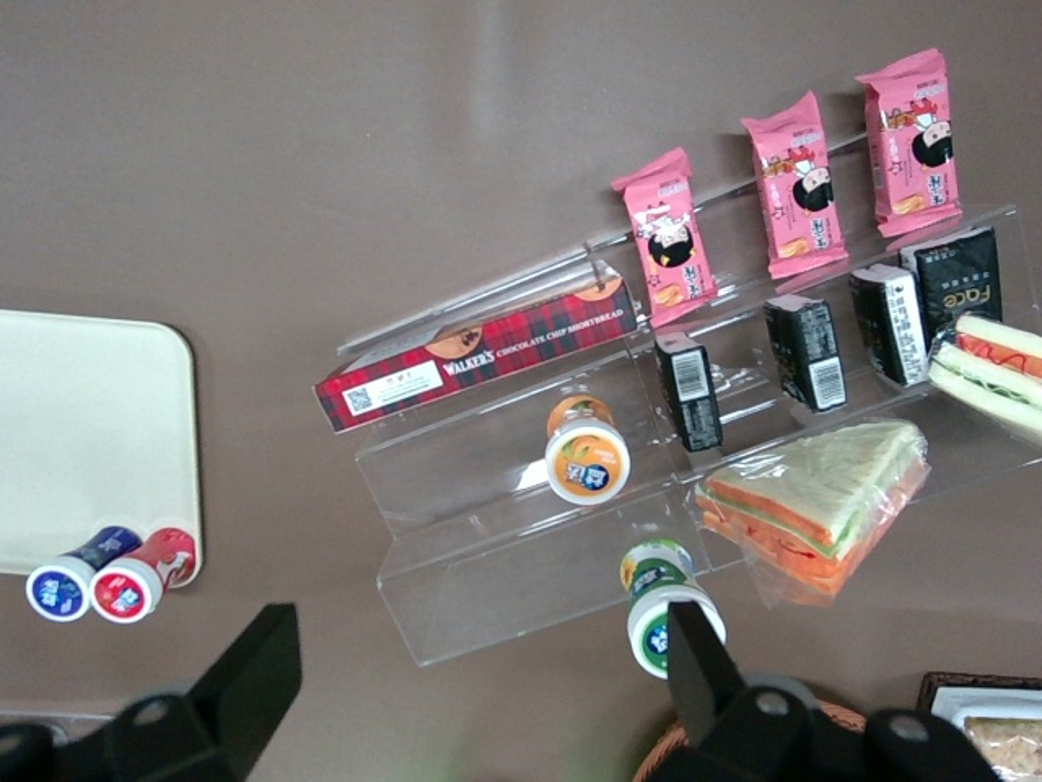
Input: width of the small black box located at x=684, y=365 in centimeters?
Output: 3.0 centimeters
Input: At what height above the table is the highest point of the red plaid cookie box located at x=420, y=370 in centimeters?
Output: 11.4 centimeters
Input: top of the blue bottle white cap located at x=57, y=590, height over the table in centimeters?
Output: 8.6 centimeters
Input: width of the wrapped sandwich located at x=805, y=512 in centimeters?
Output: 12.3 centimeters
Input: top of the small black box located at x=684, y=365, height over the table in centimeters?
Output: 14.3 centimeters
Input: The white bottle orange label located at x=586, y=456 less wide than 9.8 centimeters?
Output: yes
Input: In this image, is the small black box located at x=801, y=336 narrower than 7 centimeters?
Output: yes
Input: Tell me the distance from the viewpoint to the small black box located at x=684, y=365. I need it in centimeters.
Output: 41.6 centimeters
